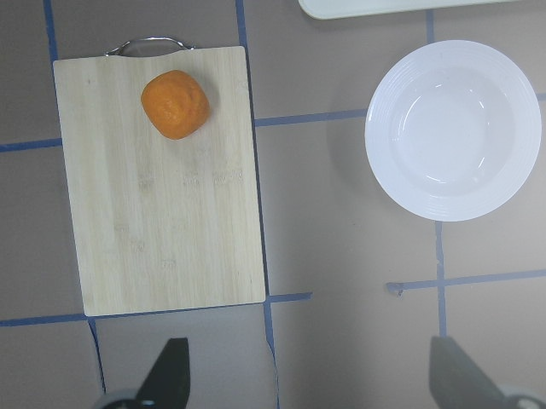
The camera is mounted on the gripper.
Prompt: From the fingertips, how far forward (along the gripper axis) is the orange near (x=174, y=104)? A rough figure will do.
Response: About 28 cm.

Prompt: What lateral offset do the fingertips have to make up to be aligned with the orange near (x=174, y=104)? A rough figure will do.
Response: Left: 12 cm.

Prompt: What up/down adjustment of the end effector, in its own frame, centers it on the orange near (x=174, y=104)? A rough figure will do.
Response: Up: 14 cm.

